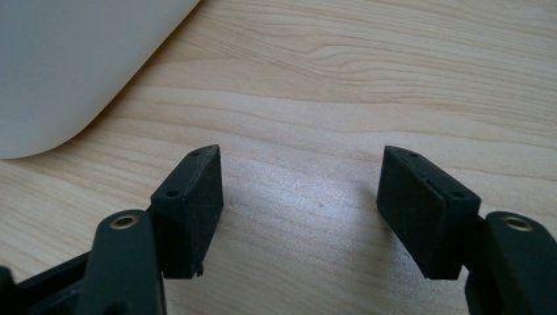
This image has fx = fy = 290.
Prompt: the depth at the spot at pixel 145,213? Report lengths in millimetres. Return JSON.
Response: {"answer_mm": 65}

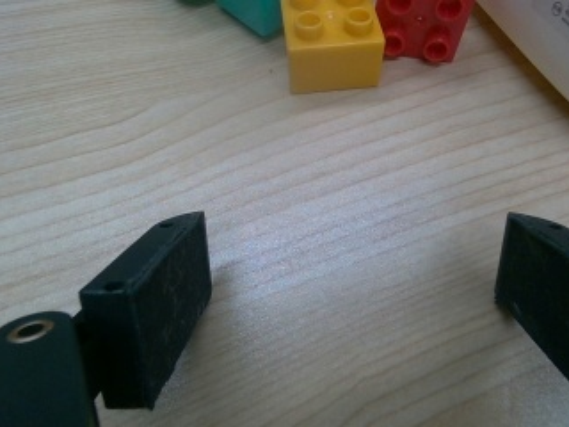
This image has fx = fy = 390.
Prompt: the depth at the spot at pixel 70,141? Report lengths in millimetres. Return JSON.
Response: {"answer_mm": 133}

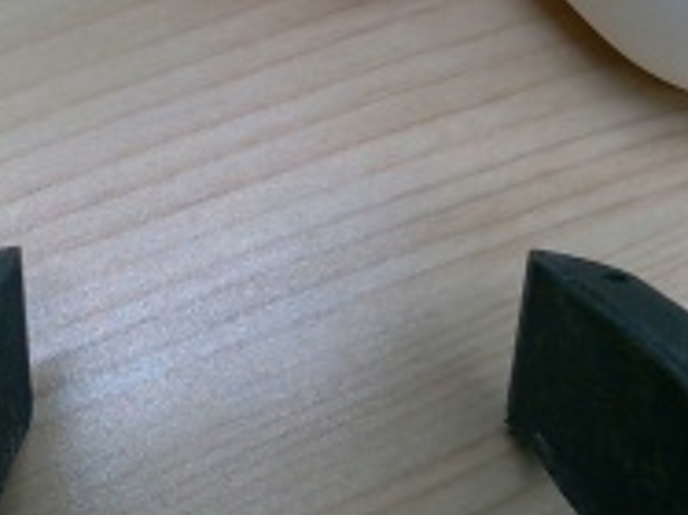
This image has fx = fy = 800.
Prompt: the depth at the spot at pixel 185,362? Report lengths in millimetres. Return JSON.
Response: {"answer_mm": 107}

